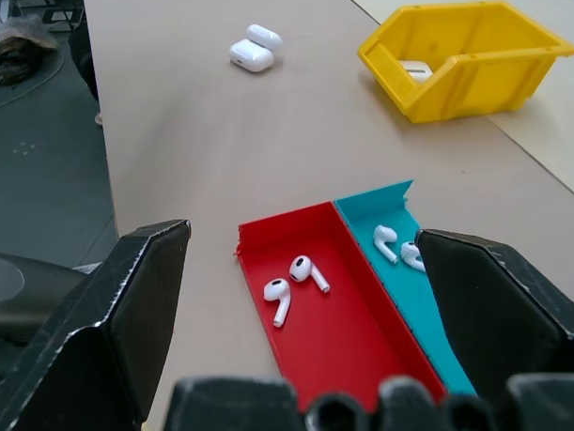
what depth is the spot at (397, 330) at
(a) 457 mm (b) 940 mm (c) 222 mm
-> c
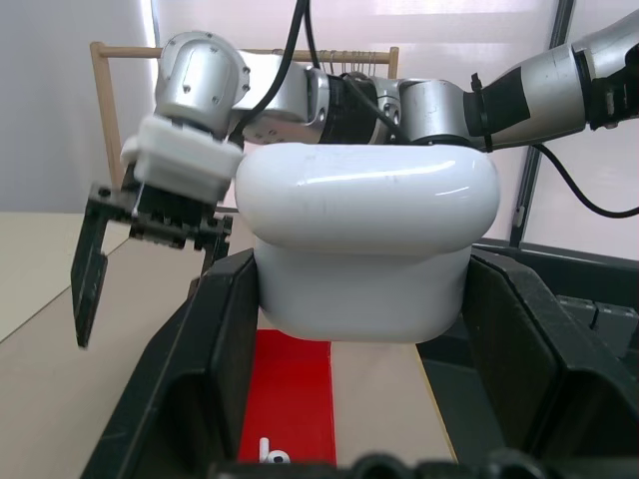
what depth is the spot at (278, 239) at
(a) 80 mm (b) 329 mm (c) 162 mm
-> a
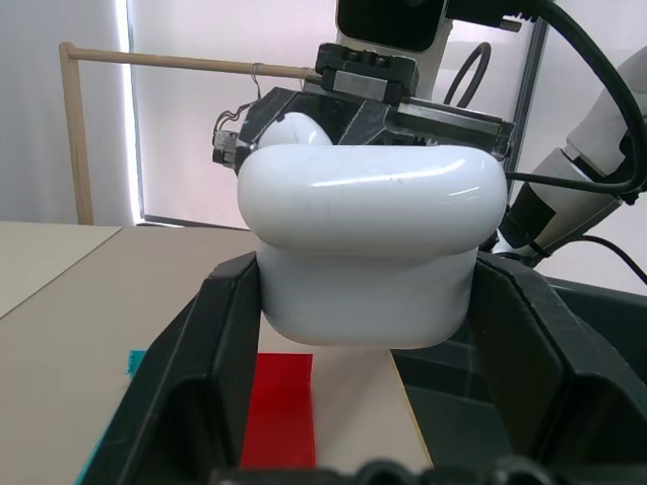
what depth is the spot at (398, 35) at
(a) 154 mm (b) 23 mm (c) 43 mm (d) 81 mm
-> a
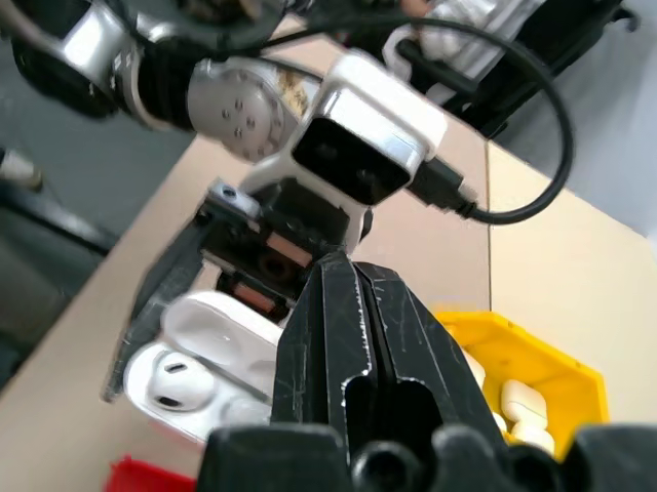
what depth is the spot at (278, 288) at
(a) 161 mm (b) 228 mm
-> a
